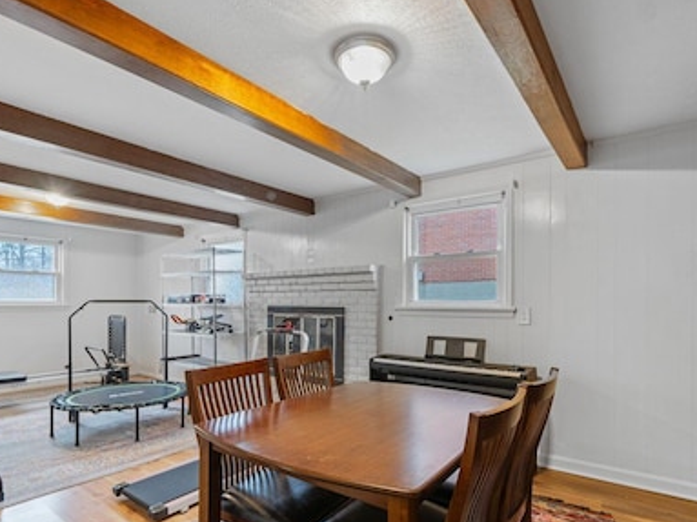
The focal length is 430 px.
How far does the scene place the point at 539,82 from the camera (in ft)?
6.56

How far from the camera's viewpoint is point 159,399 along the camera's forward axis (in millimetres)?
3995

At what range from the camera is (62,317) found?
20.6 feet

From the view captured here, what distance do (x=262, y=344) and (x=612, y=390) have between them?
3.65m

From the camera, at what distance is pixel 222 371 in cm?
193

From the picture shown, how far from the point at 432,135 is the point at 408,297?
1.51 meters

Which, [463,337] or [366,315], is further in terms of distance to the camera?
[366,315]

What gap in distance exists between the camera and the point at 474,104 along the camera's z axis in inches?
102

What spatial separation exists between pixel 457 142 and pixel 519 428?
2263mm

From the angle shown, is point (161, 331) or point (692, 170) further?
point (161, 331)

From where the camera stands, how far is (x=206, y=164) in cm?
382

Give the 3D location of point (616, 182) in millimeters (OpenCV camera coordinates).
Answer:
(1822, -505, 3012)

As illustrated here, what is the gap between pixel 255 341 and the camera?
5153 mm

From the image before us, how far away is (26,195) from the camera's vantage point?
487 centimetres

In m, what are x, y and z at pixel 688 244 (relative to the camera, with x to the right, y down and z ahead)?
(2.13, -0.08, 2.73)

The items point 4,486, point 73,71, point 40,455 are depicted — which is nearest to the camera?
point 73,71

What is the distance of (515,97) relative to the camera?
2.51 m

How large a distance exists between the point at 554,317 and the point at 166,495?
2.90m

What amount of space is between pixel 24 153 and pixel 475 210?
3.64 meters

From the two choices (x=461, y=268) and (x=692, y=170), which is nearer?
(x=692, y=170)

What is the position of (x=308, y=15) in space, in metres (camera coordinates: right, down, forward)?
(-0.16, -0.95, 1.83)

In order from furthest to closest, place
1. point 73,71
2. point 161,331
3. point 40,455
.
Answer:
point 161,331 > point 40,455 > point 73,71

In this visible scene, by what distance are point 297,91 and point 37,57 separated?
1227mm
